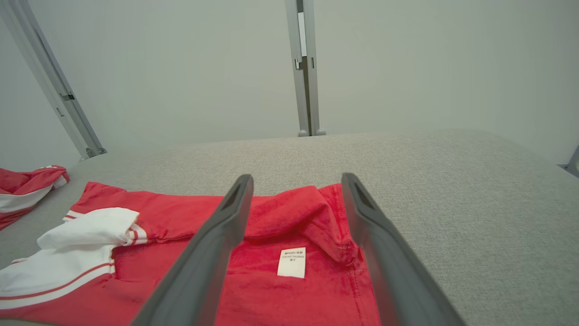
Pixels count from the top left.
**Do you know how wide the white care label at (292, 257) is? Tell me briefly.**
Maybe 25 mm.

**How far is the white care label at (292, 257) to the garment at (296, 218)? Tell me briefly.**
About 39 mm apart.

